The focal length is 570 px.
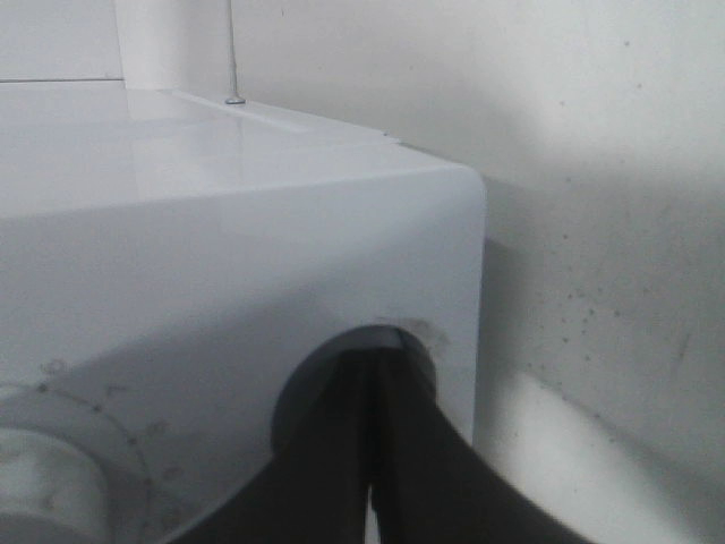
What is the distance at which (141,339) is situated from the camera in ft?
0.283

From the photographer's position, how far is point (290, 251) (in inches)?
3.70

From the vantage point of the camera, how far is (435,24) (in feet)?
0.478

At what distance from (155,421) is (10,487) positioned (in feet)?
0.075

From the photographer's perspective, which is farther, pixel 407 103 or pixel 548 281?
pixel 407 103

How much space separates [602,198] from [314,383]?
6.3cm

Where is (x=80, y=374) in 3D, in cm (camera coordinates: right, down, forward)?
(-4.1, 1.8, 8.4)

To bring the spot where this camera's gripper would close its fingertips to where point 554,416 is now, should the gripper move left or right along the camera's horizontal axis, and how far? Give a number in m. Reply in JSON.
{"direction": "right", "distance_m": 0.043}

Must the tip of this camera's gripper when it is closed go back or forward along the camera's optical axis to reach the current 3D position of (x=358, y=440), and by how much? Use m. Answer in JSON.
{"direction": "back", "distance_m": 0.033}

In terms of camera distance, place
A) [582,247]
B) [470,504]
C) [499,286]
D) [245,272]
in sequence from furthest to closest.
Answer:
1. [499,286]
2. [582,247]
3. [245,272]
4. [470,504]

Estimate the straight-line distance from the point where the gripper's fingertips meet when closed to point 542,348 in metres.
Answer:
0.042

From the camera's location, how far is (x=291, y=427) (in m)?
0.102

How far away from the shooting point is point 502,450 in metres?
0.146

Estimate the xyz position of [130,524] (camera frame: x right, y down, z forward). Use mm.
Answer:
(-38, 45, 94)

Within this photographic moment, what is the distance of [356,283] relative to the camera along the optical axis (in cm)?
10.1

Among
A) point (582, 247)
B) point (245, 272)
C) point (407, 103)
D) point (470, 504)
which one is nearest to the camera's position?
point (470, 504)

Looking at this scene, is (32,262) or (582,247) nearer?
(32,262)

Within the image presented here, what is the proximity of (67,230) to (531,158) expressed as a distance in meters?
0.090

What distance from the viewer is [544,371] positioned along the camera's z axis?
12.8 cm

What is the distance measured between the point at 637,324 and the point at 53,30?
836 millimetres

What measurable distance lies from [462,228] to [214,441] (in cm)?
5.9

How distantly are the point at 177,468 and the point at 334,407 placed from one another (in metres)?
0.028

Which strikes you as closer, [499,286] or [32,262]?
[32,262]

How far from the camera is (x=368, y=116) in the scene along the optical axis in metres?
0.185

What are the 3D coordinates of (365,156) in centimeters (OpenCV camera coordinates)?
(0.0, -1.9, 11.5)

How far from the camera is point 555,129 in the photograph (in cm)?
11.4

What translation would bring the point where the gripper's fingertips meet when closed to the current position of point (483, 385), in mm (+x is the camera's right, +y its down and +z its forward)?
(31, 4, 29)
